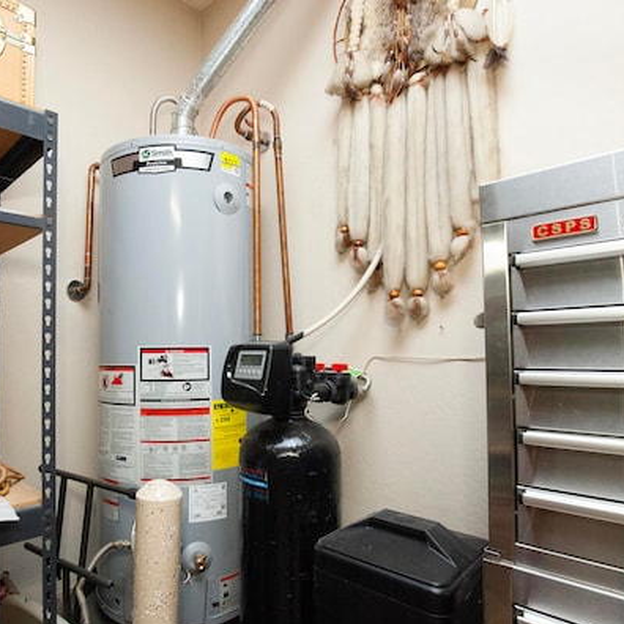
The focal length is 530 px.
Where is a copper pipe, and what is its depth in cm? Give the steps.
Pixel: (257, 207)
Endpoints: (241, 96), (260, 336)
Apparent size = sqrt((260 - 241)^2 + (336 - 96)^2) = 241 px
Actual size: about 80.4 cm
Depth = focal length * actual size / apparent size = 530 * 80.4 / 241 = 176.8 cm
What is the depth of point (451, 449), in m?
1.426
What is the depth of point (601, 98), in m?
1.214
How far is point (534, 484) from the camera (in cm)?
93.3
